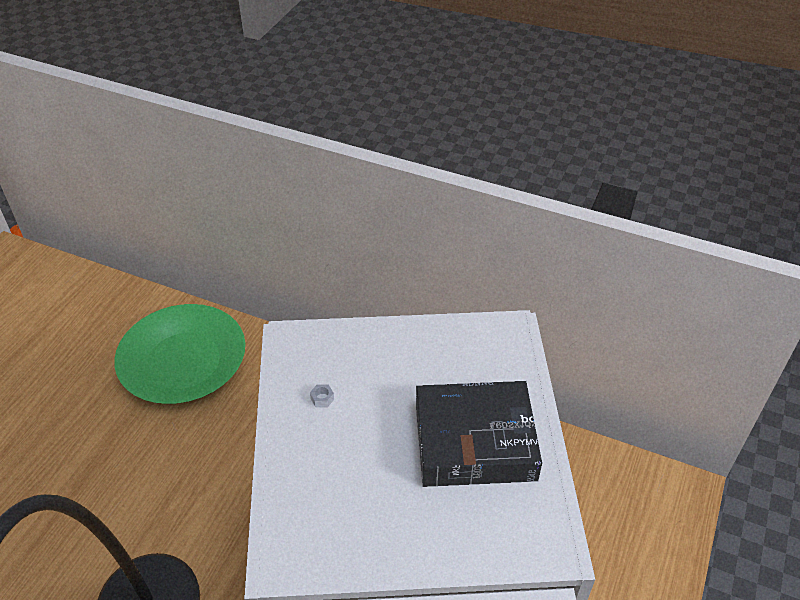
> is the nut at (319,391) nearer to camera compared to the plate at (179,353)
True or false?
True.
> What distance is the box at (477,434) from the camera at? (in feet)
2.0ft.
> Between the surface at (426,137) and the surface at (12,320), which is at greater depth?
The surface at (426,137).
